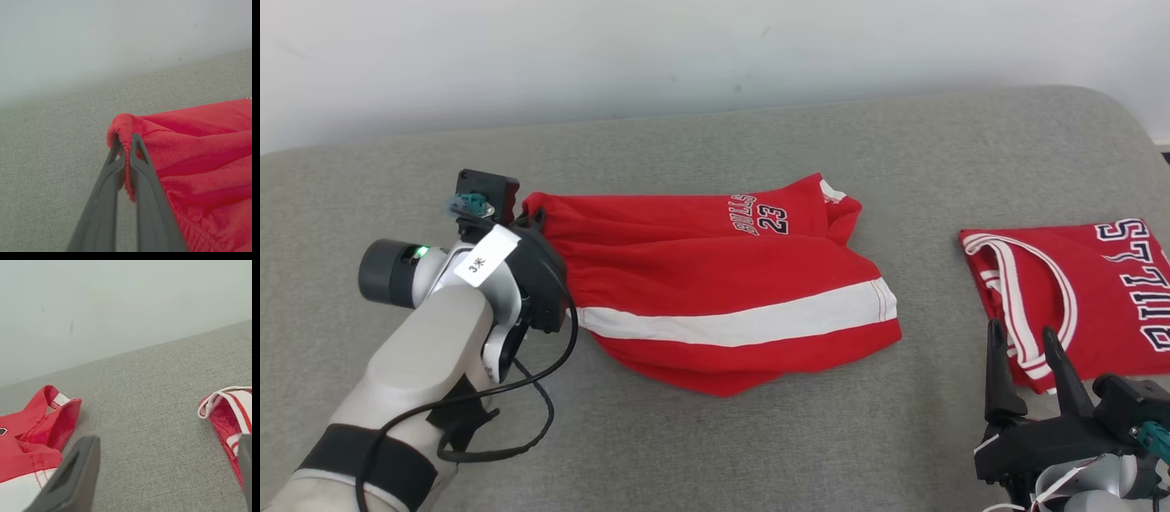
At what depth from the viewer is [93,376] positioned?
389 millimetres

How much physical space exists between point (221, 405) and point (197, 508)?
0.07m

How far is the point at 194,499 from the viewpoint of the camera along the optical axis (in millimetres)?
208

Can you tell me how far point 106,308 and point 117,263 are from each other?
68mm

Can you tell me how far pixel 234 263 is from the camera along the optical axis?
528mm

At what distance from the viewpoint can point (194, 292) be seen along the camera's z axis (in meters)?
0.55

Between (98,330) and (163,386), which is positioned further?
(98,330)

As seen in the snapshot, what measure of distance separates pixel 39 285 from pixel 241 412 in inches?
16.34

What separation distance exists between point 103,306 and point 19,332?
135 mm

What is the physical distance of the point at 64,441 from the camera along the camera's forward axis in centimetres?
28.9

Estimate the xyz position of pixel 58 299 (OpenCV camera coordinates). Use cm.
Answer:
(-9.8, -12.8, 54.9)

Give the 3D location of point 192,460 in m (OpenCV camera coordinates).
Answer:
(0.045, 0.051, 0.234)

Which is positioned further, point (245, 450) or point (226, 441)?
point (226, 441)

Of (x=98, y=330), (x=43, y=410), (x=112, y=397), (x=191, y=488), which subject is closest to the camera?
(x=191, y=488)

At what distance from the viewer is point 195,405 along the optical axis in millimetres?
285

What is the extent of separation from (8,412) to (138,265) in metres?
0.29

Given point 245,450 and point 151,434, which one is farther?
point 151,434

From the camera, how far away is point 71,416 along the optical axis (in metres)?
0.30

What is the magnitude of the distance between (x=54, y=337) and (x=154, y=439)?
1.184 ft

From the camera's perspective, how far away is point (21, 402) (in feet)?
1.24

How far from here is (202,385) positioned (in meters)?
0.31

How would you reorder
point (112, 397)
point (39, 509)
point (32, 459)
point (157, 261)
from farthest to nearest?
point (157, 261) > point (112, 397) > point (32, 459) > point (39, 509)

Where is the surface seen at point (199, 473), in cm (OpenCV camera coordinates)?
(4.8, 5.8, 22.3)
